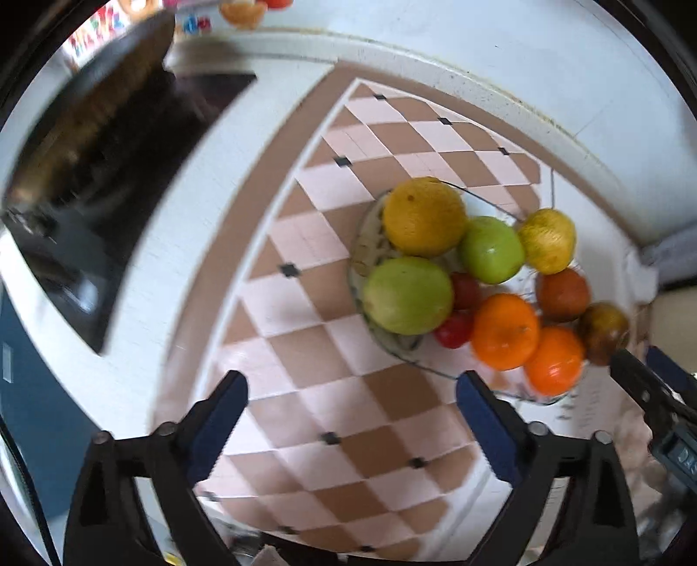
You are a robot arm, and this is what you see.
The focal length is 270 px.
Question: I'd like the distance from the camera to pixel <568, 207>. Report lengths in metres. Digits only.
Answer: 0.248

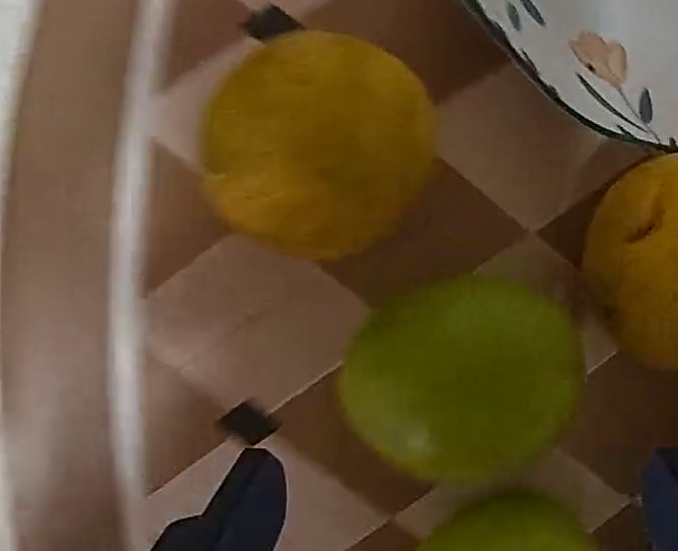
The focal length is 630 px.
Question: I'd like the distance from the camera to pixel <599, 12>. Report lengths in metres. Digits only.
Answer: 0.179

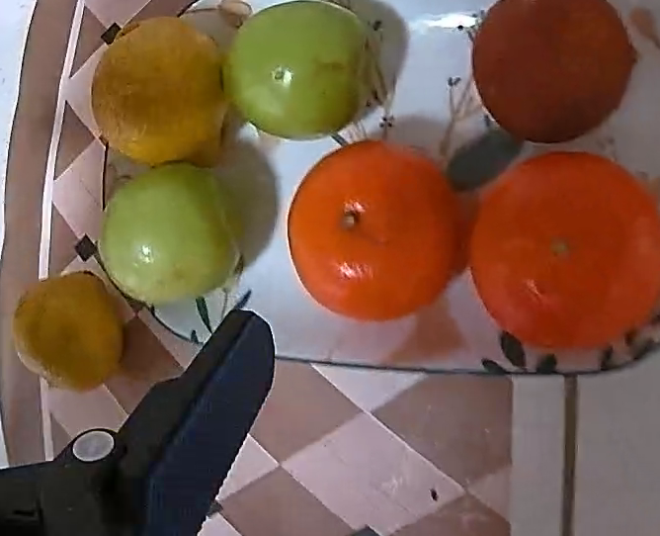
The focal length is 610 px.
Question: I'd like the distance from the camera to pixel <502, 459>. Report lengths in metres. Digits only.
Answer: 0.230

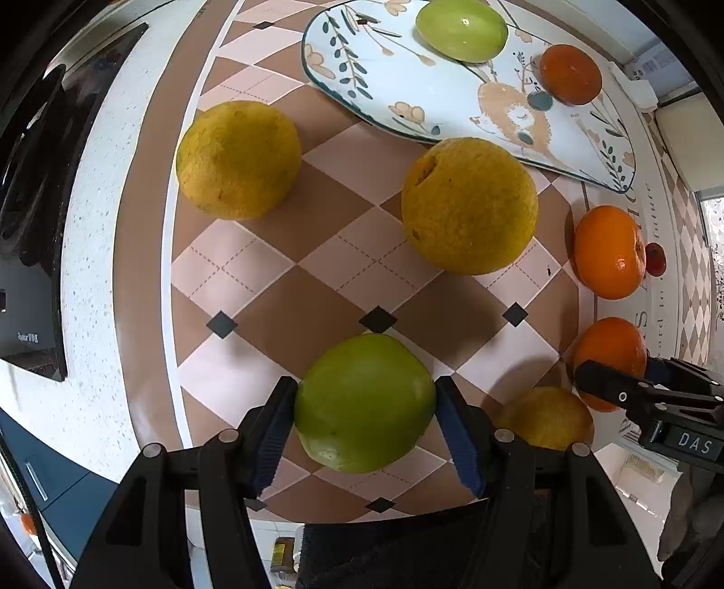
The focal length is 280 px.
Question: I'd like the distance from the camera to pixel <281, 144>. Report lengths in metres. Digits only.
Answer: 0.095

